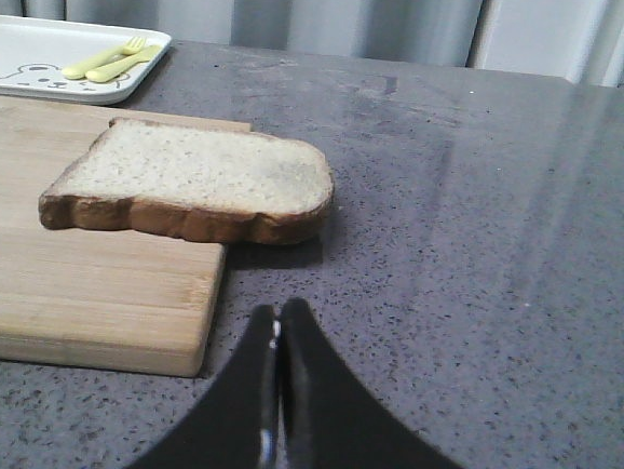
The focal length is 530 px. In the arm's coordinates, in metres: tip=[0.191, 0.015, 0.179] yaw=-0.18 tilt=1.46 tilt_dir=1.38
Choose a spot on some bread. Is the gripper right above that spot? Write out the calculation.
Bread: pixel (193, 177)
Spot straight below the gripper: below the picture
Error right in the picture ≈ -0.044 m
Error up in the picture ≈ 0.165 m
Picture right, in the arm's axes = (cos(yaw), sin(yaw)) = (cos(-0.18), sin(-0.18)) = (0.984, -0.179)
Picture up, in the arm's axes = (-sin(yaw), cos(yaw)) = (0.179, 0.984)
Move = error right · picture right + error up · picture up = -0.044 · (0.984, -0.179) + 0.165 · (0.179, 0.984) = (-0.014, 0.170) m
Goal = tip + move = (0.191, 0.015) + (-0.014, 0.170) = (0.177, 0.185) m
Length of the move = √((-0.014)² + 0.170²) = 0.171 m
Lined up (within 0.02 m)? 0.171 ≥ 0.02, so no
